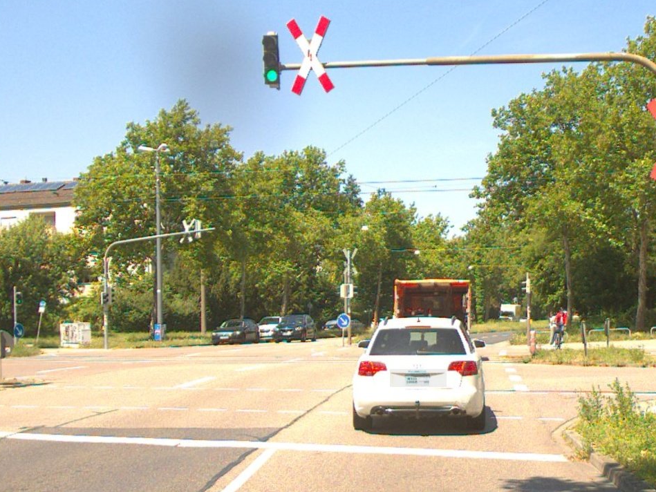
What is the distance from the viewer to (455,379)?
44.7 ft

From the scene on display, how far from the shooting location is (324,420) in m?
15.8

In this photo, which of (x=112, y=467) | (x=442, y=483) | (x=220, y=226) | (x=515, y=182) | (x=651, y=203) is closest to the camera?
(x=442, y=483)

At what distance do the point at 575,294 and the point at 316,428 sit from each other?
63.2 m

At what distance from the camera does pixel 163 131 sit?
7075cm

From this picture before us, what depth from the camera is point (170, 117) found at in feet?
235

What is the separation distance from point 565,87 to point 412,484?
48396 mm

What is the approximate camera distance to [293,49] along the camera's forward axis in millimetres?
19905

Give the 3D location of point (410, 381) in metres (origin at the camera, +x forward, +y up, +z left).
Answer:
(13.57, -1.58, -1.00)

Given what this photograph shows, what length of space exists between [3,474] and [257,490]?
296cm

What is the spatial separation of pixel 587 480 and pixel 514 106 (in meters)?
54.1

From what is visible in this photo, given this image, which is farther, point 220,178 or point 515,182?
point 220,178

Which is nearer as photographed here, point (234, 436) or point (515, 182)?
point (234, 436)

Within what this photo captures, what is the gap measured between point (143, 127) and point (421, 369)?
2448 inches

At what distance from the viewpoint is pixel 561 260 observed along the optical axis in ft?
230

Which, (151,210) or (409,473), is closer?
(409,473)

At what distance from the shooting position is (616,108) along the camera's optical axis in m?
53.3

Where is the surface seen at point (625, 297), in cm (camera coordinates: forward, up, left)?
(6778, -299, -1843)

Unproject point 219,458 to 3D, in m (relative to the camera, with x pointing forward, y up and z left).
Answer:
(11.88, -2.15, 1.15)

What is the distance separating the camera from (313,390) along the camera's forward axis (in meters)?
21.1

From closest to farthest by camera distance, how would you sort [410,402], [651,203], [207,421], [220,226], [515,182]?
1. [410,402]
2. [207,421]
3. [651,203]
4. [515,182]
5. [220,226]

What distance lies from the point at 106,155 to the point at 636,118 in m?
35.1

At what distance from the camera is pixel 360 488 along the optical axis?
9.53 metres
